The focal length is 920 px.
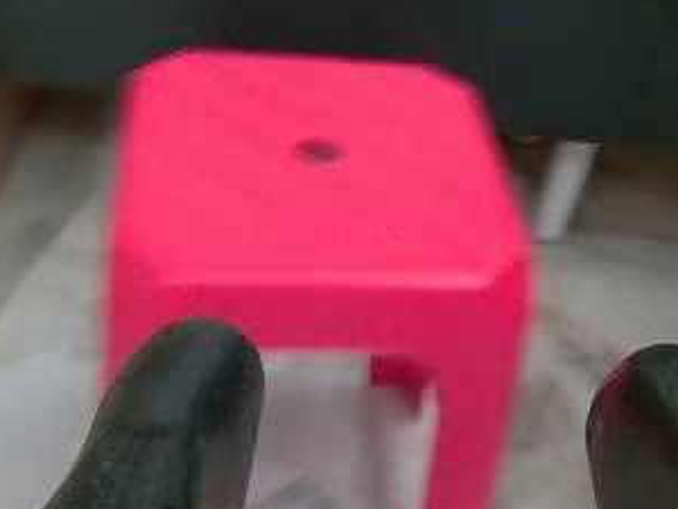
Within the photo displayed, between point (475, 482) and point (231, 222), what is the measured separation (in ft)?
0.88

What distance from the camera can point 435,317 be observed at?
1.851ft

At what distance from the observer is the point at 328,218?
583mm

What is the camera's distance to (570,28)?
1.01 metres

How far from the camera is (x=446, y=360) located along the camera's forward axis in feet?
1.93

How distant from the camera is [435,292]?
21.78 inches

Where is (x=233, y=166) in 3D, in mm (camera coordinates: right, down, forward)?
(-71, -57, 611)

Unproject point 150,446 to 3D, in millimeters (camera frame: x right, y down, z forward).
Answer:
(-15, 15, 71)

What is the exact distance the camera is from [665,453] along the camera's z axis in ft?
0.27

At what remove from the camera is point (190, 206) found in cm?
57.6

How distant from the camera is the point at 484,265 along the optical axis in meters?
0.57

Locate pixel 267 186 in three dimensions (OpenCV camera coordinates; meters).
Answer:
(-0.048, -0.043, 0.599)

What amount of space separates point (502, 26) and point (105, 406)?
3.225ft

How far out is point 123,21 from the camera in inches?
39.80
